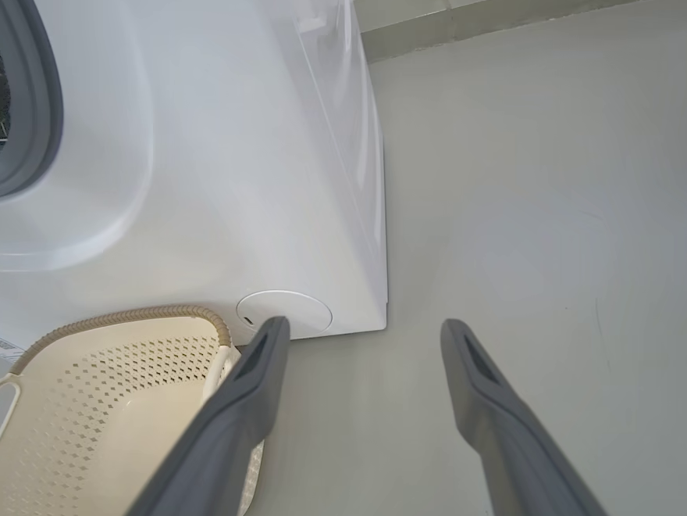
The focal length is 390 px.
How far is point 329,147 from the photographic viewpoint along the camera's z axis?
277mm

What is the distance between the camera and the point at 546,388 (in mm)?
365

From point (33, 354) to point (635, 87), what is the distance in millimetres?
916

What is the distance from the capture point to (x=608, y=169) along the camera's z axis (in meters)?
0.501

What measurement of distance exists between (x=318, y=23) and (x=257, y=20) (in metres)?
0.108

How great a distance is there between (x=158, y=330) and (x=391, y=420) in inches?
10.73

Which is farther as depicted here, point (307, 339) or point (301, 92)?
point (307, 339)

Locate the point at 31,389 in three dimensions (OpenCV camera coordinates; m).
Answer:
(-0.359, 0.152, 0.431)

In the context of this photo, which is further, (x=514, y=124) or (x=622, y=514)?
(x=514, y=124)

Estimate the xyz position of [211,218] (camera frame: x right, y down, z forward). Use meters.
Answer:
(-0.105, -0.032, 0.308)

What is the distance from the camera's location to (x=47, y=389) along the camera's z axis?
0.445 metres

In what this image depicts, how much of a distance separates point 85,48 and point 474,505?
449 millimetres

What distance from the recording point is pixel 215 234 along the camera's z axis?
32.3 centimetres

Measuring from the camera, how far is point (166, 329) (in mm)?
423

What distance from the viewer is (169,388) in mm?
505

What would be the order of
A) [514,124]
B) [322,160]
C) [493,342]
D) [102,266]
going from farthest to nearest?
1. [514,124]
2. [493,342]
3. [102,266]
4. [322,160]

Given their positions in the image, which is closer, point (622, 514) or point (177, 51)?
point (177, 51)

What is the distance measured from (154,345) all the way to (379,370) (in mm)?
267

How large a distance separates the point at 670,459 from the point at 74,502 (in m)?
0.618

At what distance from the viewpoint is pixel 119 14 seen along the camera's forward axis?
0.202m

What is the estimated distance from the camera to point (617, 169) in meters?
0.497

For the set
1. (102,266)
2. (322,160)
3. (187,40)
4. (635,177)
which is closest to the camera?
(187,40)

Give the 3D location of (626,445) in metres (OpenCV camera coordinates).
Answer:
(0.249, 0.164, 0.316)
